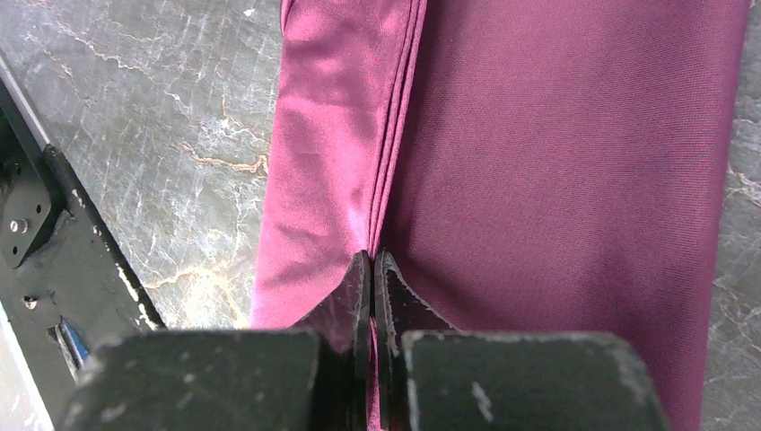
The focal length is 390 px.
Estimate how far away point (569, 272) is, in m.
0.130
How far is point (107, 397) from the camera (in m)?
0.031
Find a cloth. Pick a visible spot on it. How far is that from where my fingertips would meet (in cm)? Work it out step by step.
Where the fingertips would meet: pixel (374, 260), depth ≈ 15.0 cm
Cloth: pixel (547, 204), depth ≈ 13.3 cm
Forward = object depth - fingertip depth = 13.3 - 15.0 = -1.7 cm
Right of the fingertips ≈ 6.0 cm
Down from the fingertips ≈ -2.1 cm
Total distance = √(forward² + right² + down²) = √((-1.7)² + 6.0² + (-2.1)²) = 6.6 cm
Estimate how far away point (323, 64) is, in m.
0.170
